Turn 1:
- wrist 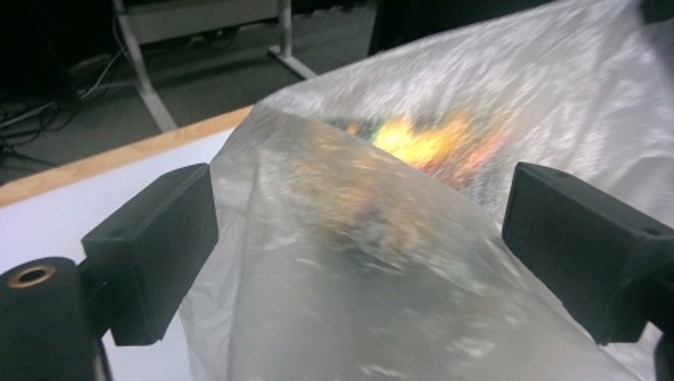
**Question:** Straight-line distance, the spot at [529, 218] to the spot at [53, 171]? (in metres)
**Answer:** Approx. 0.48 m.

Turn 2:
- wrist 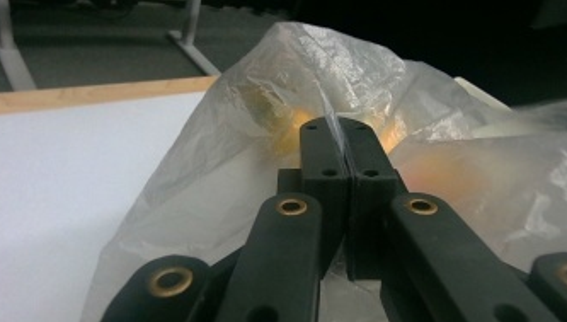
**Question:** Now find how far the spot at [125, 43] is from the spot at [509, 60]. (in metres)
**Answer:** Approx. 1.66 m.

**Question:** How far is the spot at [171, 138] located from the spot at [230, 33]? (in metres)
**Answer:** Approx. 2.15 m.

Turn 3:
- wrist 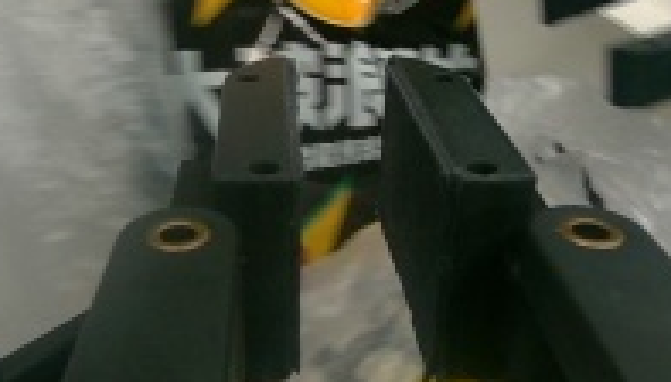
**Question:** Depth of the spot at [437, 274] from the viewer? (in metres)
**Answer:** Approx. 0.08 m.

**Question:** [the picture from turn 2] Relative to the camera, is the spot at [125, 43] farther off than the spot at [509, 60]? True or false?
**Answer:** True.

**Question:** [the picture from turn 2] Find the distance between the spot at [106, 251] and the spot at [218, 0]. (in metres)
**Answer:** Approx. 2.56 m.

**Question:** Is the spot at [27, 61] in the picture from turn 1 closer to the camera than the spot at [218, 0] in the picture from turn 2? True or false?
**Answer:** True.

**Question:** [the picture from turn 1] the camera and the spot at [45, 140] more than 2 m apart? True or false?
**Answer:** False.

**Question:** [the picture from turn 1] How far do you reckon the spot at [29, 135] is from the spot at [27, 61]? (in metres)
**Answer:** Approx. 0.30 m.

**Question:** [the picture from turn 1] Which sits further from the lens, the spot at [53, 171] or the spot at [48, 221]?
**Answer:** The spot at [53, 171].

